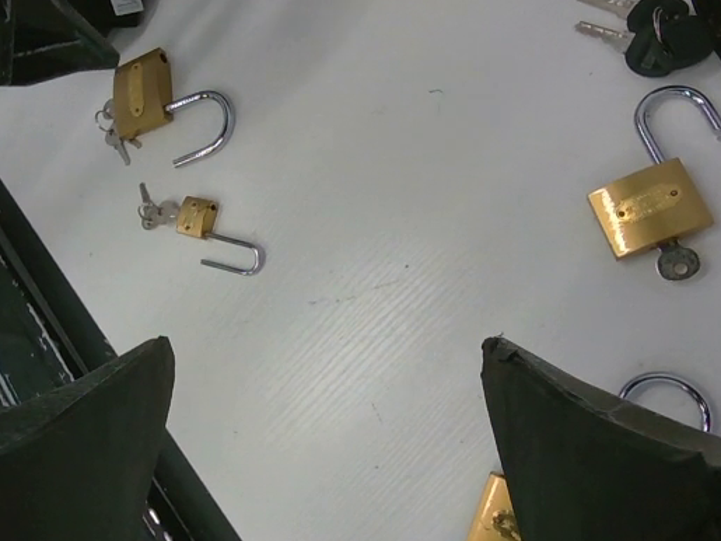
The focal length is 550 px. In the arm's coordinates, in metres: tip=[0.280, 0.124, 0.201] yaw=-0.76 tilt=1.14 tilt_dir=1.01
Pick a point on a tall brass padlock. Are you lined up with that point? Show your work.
Tall brass padlock: at (648, 208)
Going straight down, the gripper lands at: (461, 376)
Error right in the image ~ 0.105 m
Error up in the image ~ 0.083 m
Image right, in the arm's axes = (cos(yaw), sin(yaw)) = (cos(-0.76), sin(-0.76)) = (0.725, -0.689)
Image up, in the arm's axes = (-sin(yaw), cos(yaw)) = (0.689, 0.725)
Move = error right * image right + error up * image up = 0.105 * (0.725, -0.689) + 0.083 * (0.689, 0.725) = (0.133, -0.012) m
New position = tip + move = (0.280, 0.124) + (0.133, -0.012) = (0.413, 0.112) m
Distance to move = sqrt(0.133**2 + (-0.012)**2) = 0.134 m
Lined up (within 0.02 m)? 0.134 >= 0.02, so no
